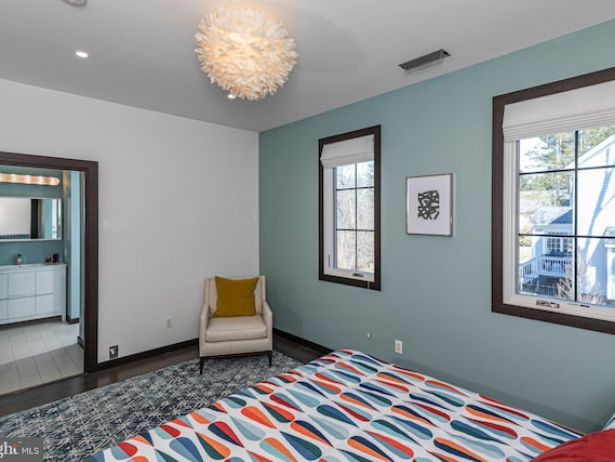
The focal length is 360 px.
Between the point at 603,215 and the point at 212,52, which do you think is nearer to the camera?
the point at 212,52

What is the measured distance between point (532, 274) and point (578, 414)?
92 centimetres

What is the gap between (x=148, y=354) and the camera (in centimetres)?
395

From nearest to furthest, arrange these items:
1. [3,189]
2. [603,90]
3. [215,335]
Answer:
[603,90] < [215,335] < [3,189]

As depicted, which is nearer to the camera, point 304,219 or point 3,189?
point 304,219

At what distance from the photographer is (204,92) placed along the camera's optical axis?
334 centimetres

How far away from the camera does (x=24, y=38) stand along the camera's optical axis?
7.83 feet

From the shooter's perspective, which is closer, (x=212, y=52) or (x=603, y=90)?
(x=212, y=52)

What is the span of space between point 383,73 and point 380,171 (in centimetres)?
89

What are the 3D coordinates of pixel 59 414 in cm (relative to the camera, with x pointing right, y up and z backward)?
(-187, -139, -274)

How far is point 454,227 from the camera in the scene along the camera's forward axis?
2867mm

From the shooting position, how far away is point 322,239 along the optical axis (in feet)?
13.2

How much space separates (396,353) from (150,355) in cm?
265

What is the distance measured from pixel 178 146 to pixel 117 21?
2.02 meters

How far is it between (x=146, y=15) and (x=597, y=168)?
2.93 metres

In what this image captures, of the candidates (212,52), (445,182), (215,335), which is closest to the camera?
(212,52)

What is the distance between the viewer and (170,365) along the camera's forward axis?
12.2ft

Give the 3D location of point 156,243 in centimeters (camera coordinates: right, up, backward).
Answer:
(-168, -15, -401)

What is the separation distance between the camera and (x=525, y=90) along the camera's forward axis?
96.8 inches

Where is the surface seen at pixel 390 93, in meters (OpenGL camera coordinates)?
(0.78, 1.27, -3.29)

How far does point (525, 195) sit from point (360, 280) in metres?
1.66

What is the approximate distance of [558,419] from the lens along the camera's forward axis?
2.34 meters

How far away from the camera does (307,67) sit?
2788 mm
